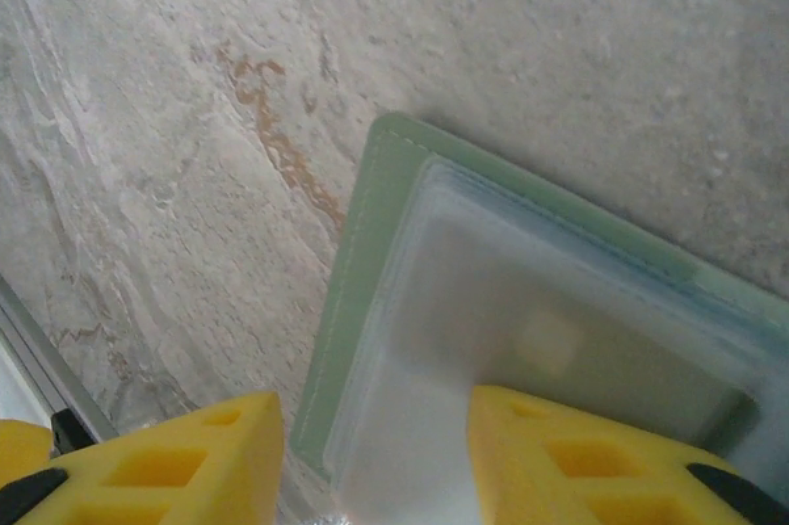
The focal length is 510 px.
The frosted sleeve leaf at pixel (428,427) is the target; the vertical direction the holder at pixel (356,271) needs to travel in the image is down.
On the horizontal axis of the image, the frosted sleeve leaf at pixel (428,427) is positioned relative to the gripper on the right.
